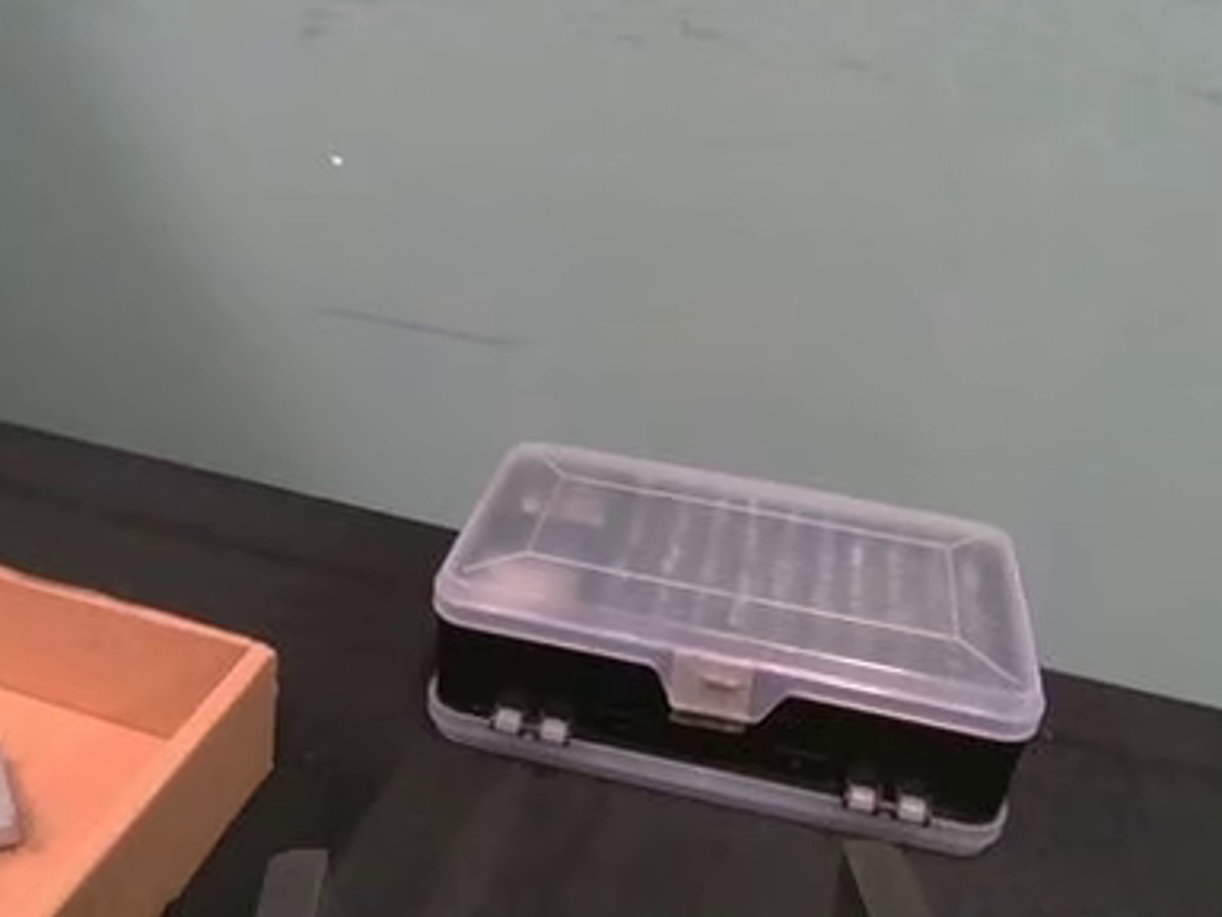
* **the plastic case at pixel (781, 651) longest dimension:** 15 cm
